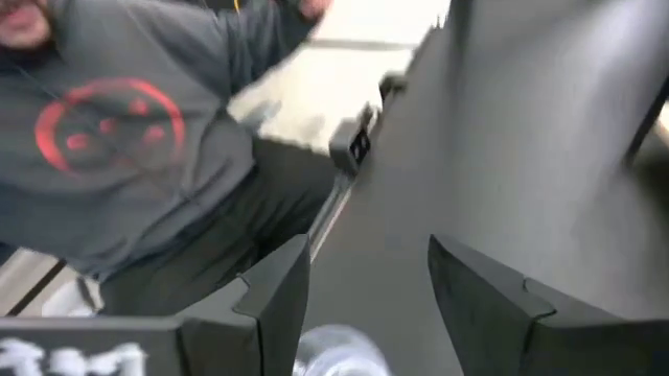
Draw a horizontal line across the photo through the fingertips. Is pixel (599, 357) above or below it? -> below
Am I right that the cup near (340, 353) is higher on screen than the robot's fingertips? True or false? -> false
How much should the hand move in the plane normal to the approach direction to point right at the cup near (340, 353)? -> left by 6 millimetres, down by 177 millimetres
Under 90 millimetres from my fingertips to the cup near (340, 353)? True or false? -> false
